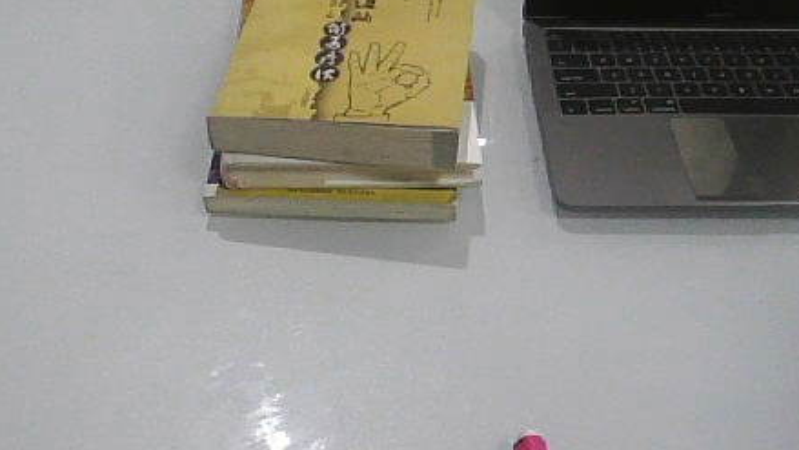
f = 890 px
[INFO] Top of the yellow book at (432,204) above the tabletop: 0.6 in
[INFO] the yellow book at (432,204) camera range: 21.1 in
